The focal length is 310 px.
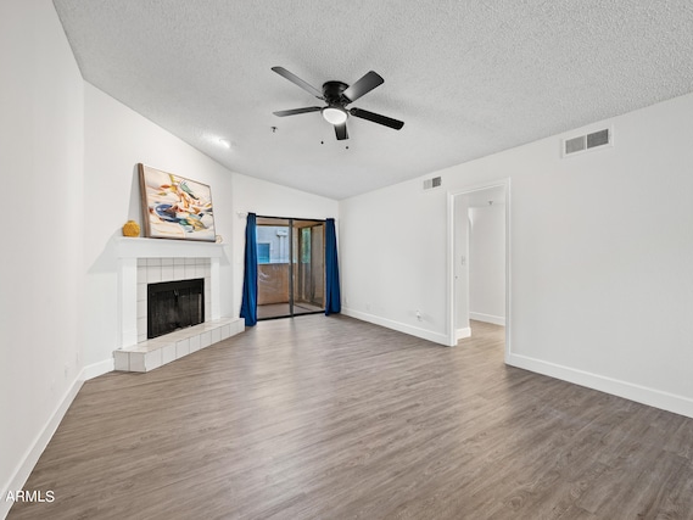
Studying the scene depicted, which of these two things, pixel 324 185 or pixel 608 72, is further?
pixel 324 185

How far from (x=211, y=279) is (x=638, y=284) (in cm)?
561

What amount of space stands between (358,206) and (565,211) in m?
4.04

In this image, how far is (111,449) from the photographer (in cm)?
216

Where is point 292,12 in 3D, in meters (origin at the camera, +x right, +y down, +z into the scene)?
(-0.36, -1.68, 2.10)

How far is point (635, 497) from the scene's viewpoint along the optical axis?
1.64m

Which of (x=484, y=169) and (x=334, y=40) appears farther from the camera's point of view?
(x=484, y=169)

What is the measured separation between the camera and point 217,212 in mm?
5542

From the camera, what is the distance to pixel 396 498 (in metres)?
1.66

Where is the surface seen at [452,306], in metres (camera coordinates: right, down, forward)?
(1.60, 0.69, 4.56)

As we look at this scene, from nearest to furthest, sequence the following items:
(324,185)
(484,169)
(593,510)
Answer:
(593,510), (484,169), (324,185)

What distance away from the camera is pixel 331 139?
404 centimetres

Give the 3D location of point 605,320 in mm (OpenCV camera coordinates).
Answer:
(2541, 595, 2919)

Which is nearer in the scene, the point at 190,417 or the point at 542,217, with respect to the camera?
the point at 190,417

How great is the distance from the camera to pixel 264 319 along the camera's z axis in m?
6.49

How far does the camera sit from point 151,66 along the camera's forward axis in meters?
2.98

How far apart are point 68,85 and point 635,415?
18.6ft

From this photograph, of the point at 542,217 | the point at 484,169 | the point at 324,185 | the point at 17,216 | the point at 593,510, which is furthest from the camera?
the point at 324,185

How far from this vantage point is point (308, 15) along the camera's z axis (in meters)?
2.10

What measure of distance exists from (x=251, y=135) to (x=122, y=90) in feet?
4.62

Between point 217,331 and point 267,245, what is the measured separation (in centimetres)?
244

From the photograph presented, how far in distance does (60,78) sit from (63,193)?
930 mm

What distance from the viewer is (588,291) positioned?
3041mm
